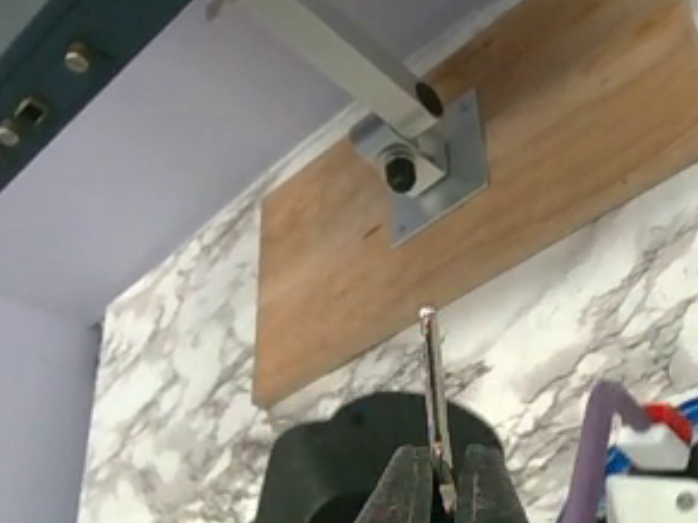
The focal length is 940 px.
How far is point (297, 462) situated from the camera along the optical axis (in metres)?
0.28

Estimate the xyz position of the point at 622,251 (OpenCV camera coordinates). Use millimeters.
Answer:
(168, -6, 565)

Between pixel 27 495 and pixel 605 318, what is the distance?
71.0 cm

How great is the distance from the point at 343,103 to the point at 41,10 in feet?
1.55

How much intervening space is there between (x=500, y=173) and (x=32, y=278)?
64.0 cm

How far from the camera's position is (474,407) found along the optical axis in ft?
2.00

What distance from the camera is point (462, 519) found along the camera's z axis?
0.352ft

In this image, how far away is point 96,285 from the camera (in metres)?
1.12

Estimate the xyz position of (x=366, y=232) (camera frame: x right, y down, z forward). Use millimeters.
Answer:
(16, -22, 765)

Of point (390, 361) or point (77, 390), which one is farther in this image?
point (77, 390)

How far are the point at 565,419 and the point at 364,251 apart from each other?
0.26 m

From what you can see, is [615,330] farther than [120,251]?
No

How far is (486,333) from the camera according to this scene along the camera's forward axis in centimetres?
62.9

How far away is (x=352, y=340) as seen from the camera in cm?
72.3

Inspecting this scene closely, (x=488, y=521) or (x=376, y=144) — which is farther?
(x=376, y=144)

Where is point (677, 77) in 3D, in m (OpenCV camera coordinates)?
(0.204, -0.115, 0.573)

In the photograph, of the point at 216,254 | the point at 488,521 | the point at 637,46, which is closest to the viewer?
the point at 488,521

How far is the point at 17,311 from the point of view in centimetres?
113.3

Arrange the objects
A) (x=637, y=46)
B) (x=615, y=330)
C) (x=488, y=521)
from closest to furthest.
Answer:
(x=488, y=521) < (x=615, y=330) < (x=637, y=46)

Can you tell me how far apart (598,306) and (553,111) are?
0.16 metres

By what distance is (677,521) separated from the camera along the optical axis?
27.3cm

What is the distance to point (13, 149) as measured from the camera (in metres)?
0.51

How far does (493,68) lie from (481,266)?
170 millimetres
